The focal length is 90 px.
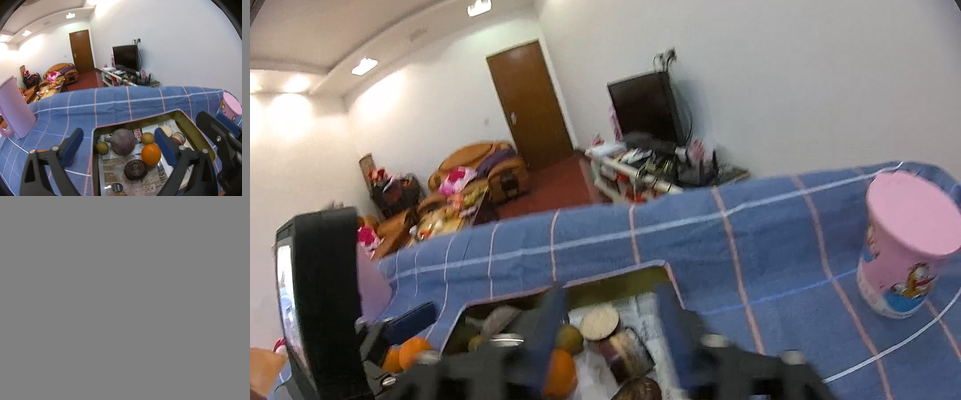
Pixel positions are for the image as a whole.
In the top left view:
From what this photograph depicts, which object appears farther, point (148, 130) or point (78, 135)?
point (148, 130)

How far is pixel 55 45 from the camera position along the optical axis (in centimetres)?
266.8

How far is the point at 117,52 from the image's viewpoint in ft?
5.583

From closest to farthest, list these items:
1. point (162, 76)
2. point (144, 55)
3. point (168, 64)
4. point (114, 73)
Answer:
point (168, 64) < point (162, 76) < point (144, 55) < point (114, 73)

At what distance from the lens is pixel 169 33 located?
0.756 meters

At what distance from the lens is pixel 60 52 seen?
293.0cm

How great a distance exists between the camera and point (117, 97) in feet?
0.799

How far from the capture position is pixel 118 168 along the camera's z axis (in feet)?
0.451

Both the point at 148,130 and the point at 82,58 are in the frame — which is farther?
the point at 82,58

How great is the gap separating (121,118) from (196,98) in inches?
9.34

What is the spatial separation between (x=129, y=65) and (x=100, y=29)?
2074 millimetres

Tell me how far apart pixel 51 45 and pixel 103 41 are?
7.979ft

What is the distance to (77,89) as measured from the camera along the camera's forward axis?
2522 mm

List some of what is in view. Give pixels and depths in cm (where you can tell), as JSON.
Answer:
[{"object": "orange", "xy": [150, 154], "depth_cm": 12.8}, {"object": "dark fruit", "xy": [135, 170], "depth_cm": 11.4}, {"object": "shallow rectangular tin tray", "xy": [195, 128], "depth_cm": 13.3}, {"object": "blue checked cloth", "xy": [115, 105], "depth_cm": 23.5}, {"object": "pink pitcher", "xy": [13, 108]}]

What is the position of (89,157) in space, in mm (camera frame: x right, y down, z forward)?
(-61, 113, 162)

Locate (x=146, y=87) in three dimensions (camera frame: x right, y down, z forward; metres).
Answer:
(0.080, -0.045, 0.253)

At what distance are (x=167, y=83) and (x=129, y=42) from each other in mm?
1060

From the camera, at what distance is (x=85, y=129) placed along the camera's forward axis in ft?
0.731
